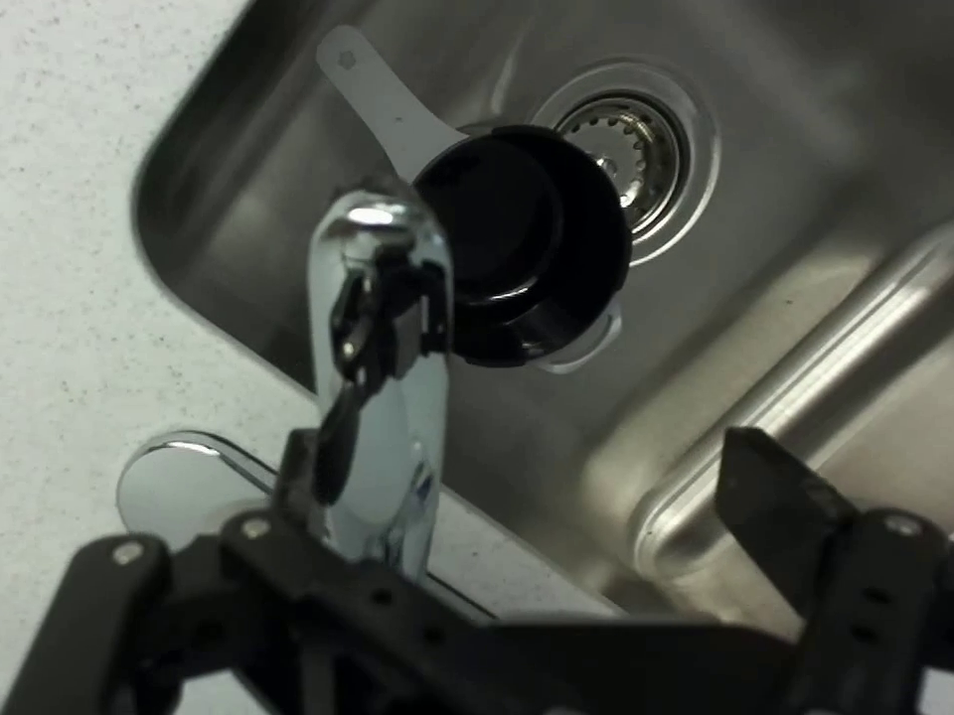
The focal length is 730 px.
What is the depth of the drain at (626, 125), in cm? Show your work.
Real span ≈ 10.8 cm
Opposite edges: (588, 70), (694, 221)
Span in the image = √((694 − 588)² + (221 − 70)²) = 184 px
Depth = focal length × real span / span in the image = 730 × 10.8 / 184 = 42.8 cm
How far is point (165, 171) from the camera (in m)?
0.362
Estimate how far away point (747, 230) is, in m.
0.428
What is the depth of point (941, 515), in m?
0.361
